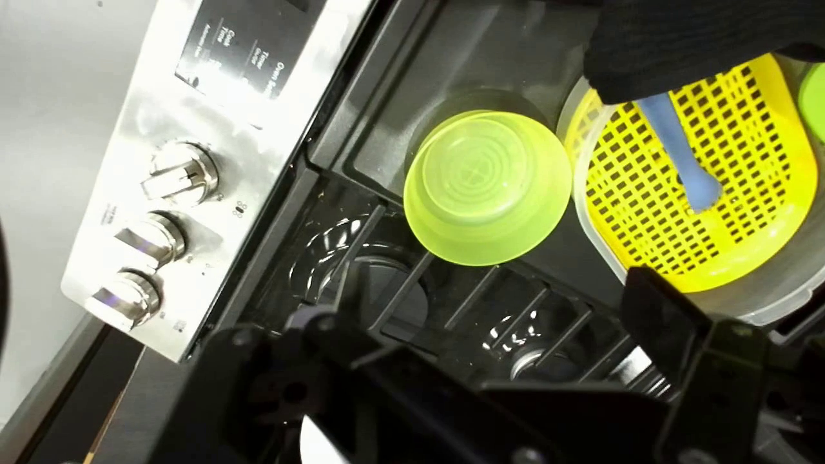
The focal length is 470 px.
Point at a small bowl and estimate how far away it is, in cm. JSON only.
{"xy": [486, 187], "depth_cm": 37.0}
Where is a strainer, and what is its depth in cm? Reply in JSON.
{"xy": [740, 174], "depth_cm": 36.6}
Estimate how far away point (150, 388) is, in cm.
52.6
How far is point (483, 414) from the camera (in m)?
0.077
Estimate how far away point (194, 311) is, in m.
0.437
